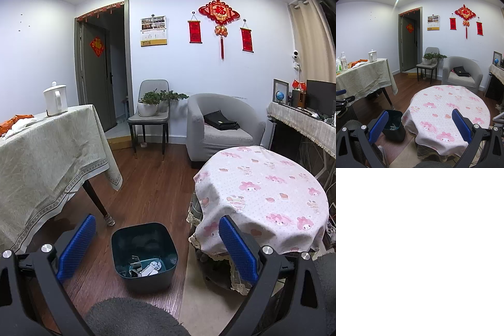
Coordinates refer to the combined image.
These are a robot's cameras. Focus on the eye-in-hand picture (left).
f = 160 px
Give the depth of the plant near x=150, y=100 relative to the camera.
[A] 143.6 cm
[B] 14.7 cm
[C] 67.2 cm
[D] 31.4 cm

A

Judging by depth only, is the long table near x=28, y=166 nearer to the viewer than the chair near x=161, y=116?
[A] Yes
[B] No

A

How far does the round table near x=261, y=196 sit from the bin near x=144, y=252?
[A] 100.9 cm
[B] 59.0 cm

B

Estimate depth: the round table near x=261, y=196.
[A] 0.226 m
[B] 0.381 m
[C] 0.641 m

B

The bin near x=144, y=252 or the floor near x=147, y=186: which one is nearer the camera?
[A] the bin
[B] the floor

A

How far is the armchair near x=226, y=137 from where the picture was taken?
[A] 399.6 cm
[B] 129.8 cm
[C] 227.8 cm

B

